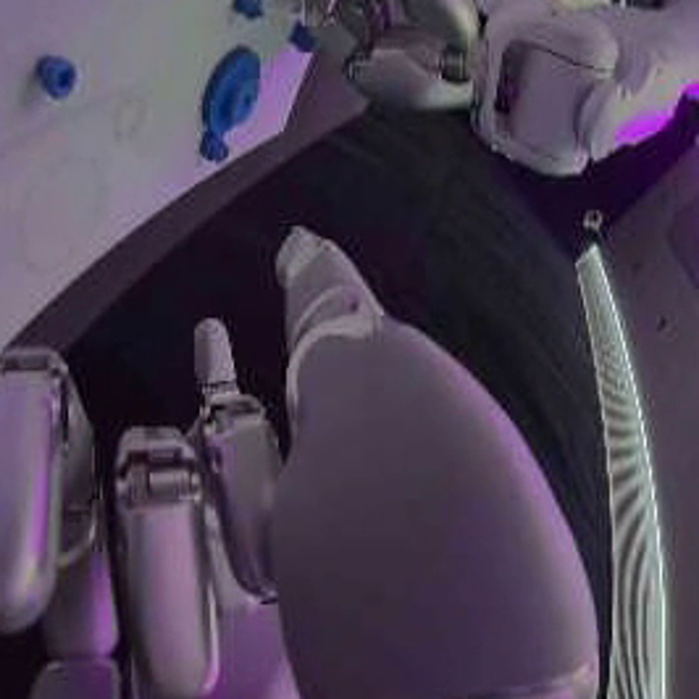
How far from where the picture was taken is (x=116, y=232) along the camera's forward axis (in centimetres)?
22.7

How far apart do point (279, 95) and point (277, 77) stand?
0.037 metres

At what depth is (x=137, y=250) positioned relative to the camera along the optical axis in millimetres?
289

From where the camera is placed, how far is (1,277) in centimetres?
13.4

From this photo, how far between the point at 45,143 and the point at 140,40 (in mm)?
66

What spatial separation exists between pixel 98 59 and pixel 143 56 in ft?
0.109

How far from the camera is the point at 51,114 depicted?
116 millimetres

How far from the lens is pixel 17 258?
0.462 ft

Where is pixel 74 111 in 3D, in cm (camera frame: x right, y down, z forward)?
(-13.1, -9.9, 13.0)

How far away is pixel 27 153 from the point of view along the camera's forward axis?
0.115 m

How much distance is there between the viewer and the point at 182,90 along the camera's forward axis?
20.5 centimetres

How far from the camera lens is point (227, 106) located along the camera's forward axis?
0.811ft

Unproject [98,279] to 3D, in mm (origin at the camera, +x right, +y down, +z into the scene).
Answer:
(-207, -52, 251)

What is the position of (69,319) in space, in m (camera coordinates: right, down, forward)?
(-0.225, -0.025, 0.233)

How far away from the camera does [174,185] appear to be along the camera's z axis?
0.884 feet
